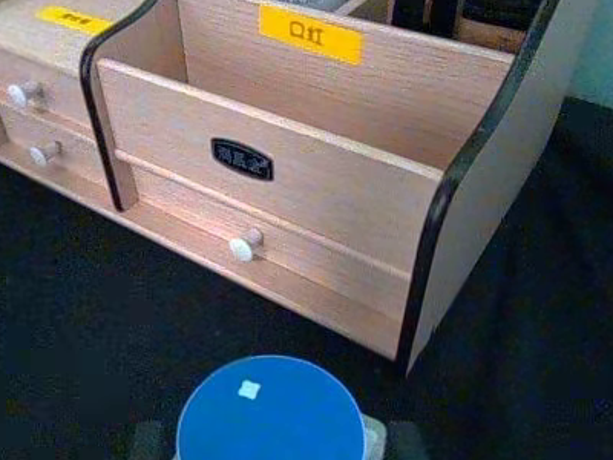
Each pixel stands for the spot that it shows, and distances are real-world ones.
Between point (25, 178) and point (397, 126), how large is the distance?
21.9 cm

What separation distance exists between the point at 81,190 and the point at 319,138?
16.9cm

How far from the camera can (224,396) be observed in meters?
0.154

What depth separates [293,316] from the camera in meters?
0.271

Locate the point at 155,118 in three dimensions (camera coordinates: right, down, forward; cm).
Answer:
(-6.5, -4.8, 25.7)

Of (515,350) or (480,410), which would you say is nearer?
(480,410)

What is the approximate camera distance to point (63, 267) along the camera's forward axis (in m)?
0.291

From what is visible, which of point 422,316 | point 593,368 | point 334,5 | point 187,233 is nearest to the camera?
point 422,316

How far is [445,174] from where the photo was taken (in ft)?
0.631

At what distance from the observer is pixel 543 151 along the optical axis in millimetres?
355

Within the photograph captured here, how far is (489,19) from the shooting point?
0.787ft

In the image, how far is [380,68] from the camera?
0.824ft

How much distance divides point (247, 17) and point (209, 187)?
0.257 feet

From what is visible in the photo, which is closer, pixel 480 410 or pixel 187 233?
pixel 480 410

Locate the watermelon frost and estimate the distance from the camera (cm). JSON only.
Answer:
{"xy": [270, 439], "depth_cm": 14.9}

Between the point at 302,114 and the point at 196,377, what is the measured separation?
13.1 cm

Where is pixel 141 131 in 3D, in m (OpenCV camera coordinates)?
(-0.074, -0.045, 0.268)

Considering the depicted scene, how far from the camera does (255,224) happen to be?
0.880ft
